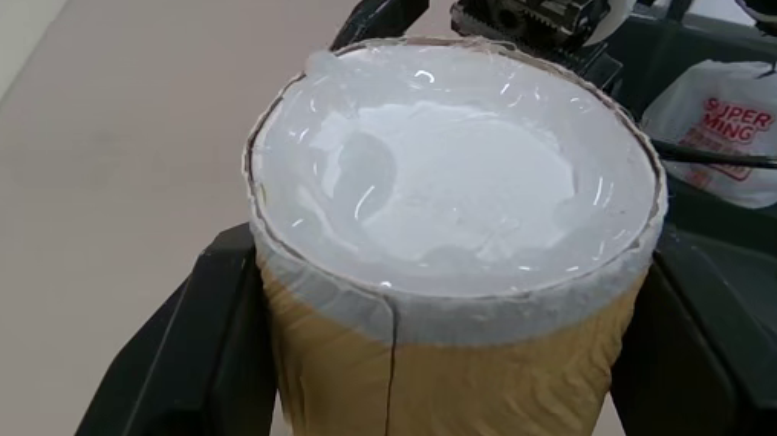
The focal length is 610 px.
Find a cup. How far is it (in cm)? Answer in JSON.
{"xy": [451, 285], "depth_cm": 6.1}
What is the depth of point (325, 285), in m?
0.063
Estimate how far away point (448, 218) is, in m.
0.071
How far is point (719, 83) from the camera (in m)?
1.033
